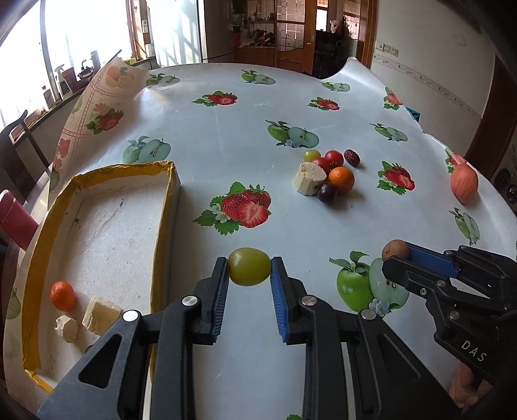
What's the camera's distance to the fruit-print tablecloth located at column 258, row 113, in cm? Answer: Roughly 34.7 cm.
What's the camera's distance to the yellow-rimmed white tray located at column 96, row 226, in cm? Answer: Roughly 21.3 cm.
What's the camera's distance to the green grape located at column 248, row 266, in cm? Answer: Roughly 11.0 cm.
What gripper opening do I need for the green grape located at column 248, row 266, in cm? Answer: About 2.5 cm, judging by the image.
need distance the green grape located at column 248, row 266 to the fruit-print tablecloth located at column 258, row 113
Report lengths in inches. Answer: Just about 12.8 in.
